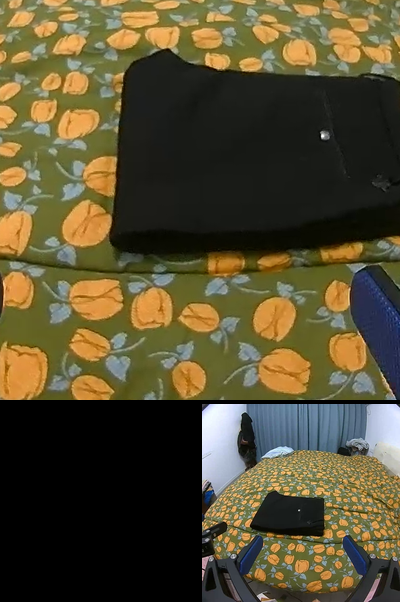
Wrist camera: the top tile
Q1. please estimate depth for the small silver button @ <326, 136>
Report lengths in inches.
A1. approx. 15.9 inches

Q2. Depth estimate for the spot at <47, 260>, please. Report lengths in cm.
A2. approx. 35.0 centimetres

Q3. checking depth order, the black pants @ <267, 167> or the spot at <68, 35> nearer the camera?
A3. the black pants @ <267, 167>

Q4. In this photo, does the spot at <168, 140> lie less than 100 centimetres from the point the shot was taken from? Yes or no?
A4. yes

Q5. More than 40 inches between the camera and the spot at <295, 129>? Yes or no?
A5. no

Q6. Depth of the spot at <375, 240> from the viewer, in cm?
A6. approx. 38.0 centimetres

